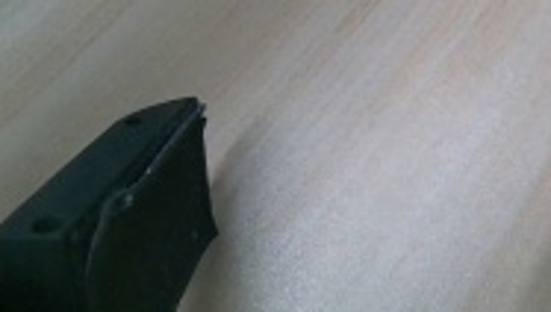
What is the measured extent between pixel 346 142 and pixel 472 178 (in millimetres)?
22

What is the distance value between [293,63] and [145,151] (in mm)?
46

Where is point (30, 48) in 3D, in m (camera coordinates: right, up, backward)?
(-0.045, 0.020, -0.127)

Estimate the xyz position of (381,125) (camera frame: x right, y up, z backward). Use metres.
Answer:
(0.019, 0.005, -0.111)

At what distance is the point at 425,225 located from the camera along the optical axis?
4.04 inches

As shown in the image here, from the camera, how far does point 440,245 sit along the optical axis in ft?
0.331

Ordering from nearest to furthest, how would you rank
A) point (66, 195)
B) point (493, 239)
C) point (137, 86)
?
point (66, 195)
point (493, 239)
point (137, 86)

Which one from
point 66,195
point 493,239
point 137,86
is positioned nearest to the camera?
point 66,195

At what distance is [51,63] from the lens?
0.125 m

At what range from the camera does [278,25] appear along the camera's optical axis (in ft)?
0.400

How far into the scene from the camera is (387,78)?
114 mm

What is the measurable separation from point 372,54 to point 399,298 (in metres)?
0.044

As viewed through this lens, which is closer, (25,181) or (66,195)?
(66,195)

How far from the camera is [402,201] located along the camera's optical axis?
0.105 meters

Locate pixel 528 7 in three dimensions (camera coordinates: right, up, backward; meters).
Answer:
(0.049, 0.028, -0.115)

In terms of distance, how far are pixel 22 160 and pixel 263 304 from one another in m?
0.049

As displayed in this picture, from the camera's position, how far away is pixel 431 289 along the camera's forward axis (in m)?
0.098

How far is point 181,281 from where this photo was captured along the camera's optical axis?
0.087m

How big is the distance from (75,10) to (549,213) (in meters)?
0.096

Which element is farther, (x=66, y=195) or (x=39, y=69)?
(x=39, y=69)

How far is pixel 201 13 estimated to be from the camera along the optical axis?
0.125m

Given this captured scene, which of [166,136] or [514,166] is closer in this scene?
[166,136]

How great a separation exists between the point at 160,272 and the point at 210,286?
2.5cm
